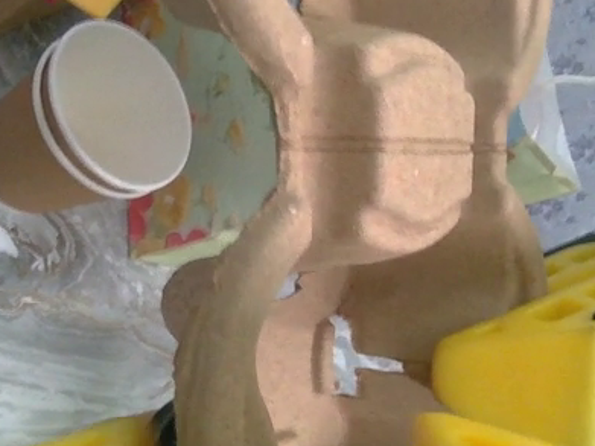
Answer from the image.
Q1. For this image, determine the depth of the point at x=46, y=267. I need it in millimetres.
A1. 354 millimetres.

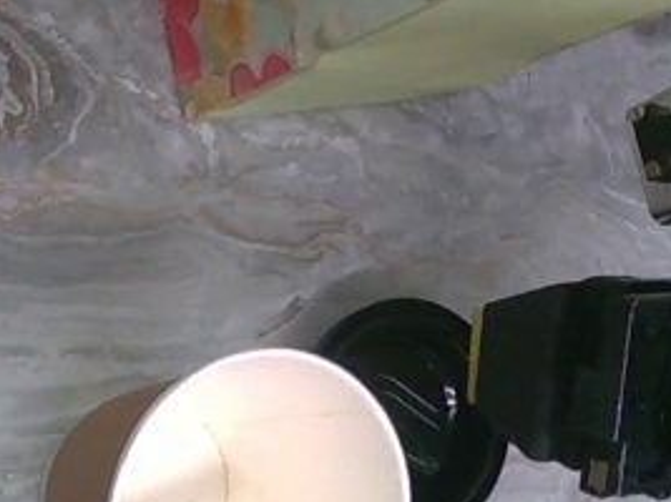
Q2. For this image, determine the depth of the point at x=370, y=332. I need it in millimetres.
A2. 369 millimetres.

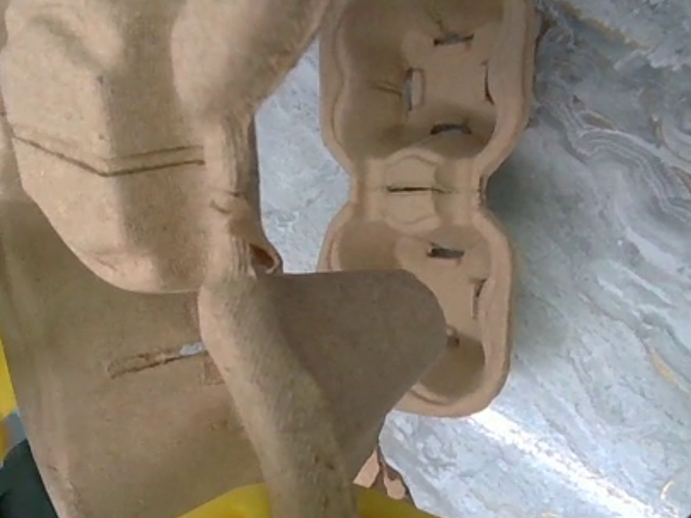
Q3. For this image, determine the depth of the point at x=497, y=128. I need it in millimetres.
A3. 293 millimetres.

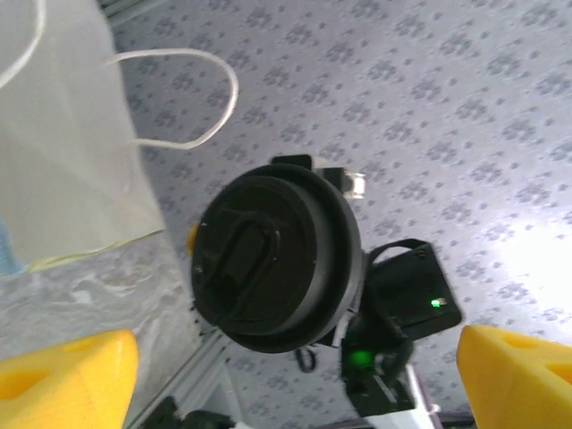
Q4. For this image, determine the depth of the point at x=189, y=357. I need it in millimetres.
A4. 681 millimetres.

